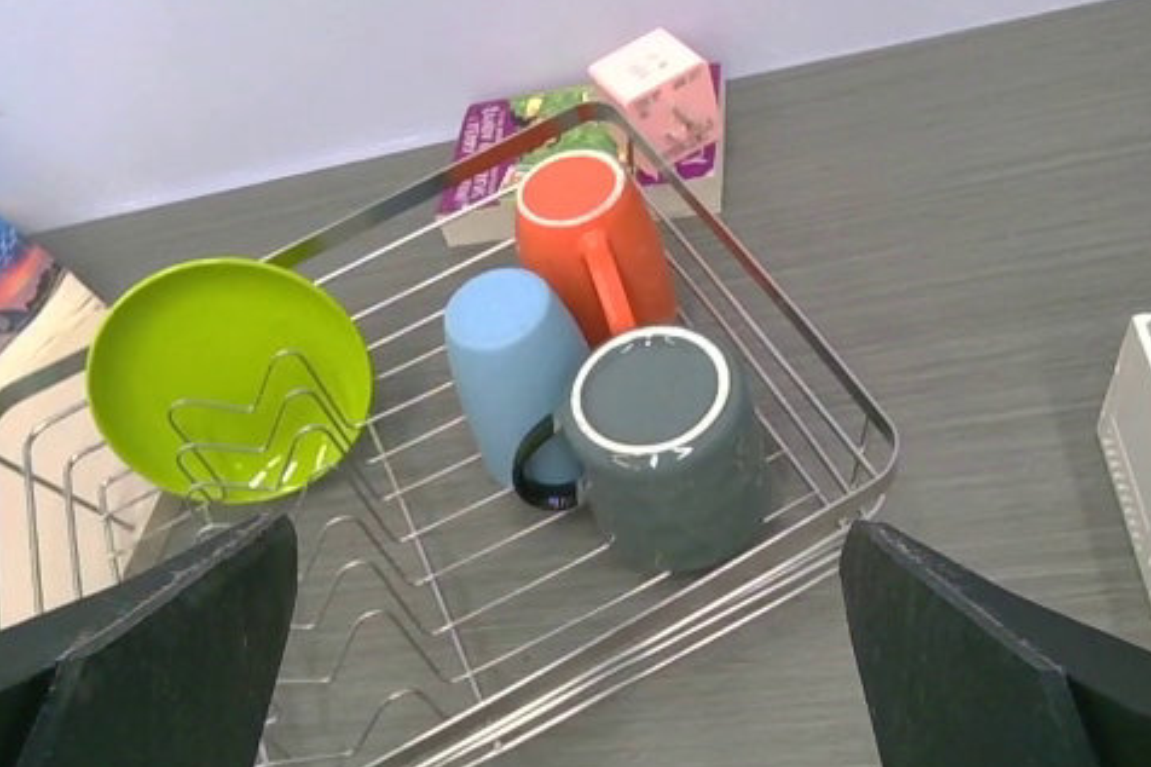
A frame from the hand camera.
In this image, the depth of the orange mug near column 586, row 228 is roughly 18.3 in.
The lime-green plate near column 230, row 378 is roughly 5.8 in across.
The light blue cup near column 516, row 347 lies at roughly 16.9 in from the camera.
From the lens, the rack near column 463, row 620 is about 20.0 in away.
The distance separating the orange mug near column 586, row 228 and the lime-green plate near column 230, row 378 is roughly 8.6 in.
